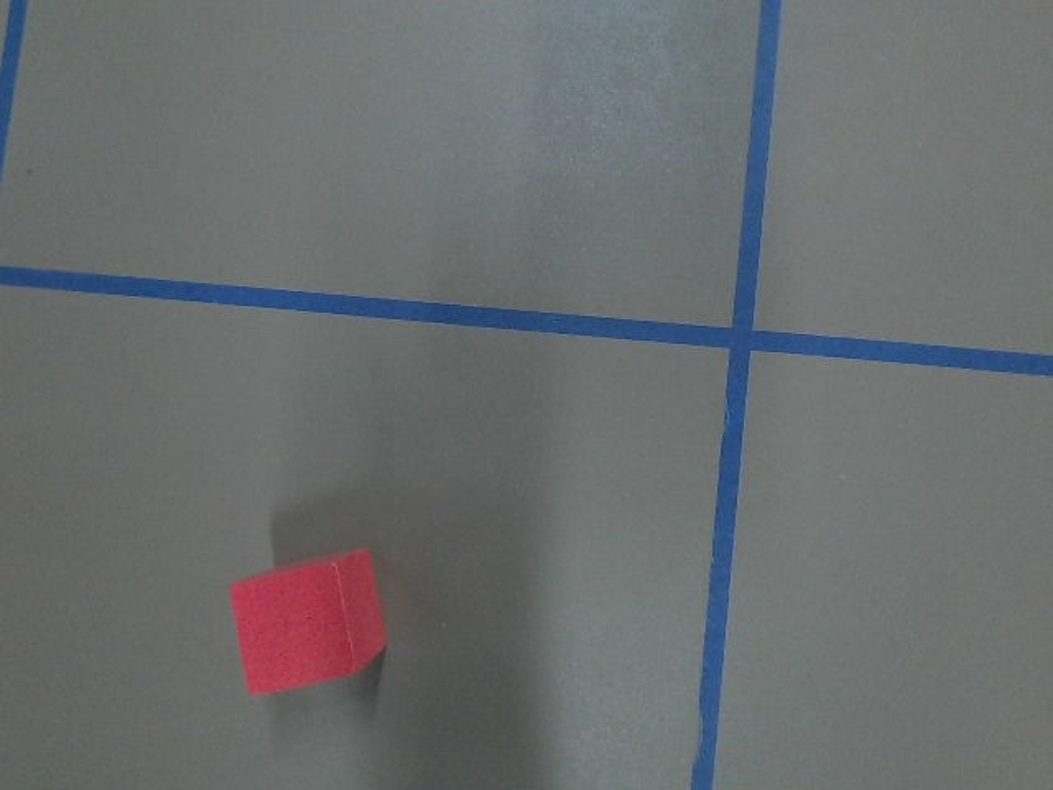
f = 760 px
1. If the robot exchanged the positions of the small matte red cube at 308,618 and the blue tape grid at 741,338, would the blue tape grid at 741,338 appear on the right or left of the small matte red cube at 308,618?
left
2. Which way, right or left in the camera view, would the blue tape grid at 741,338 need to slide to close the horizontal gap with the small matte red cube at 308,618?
left
